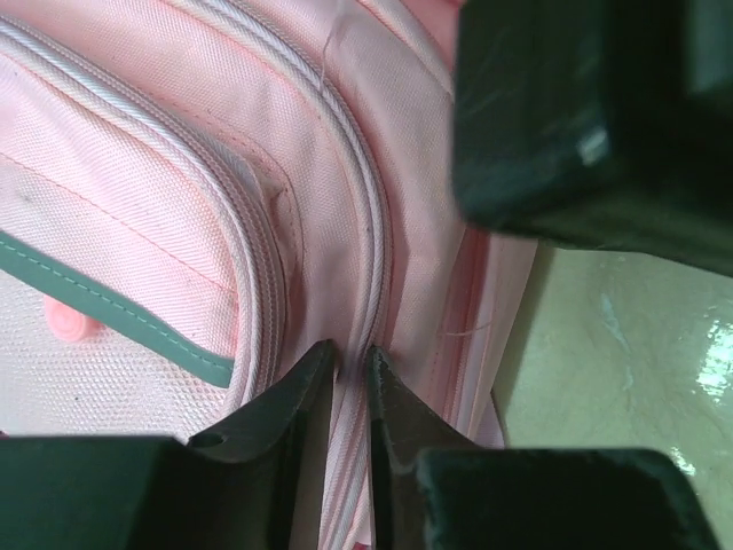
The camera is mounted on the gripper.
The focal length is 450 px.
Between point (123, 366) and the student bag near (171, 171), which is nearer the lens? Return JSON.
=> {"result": "student bag near (171, 171)"}
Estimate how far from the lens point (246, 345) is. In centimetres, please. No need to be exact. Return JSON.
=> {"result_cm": 13}
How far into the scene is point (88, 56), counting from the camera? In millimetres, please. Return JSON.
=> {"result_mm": 136}
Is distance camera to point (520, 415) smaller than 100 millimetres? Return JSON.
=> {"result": false}
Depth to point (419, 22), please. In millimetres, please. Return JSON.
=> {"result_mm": 138}
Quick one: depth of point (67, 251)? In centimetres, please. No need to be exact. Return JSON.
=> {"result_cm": 14}
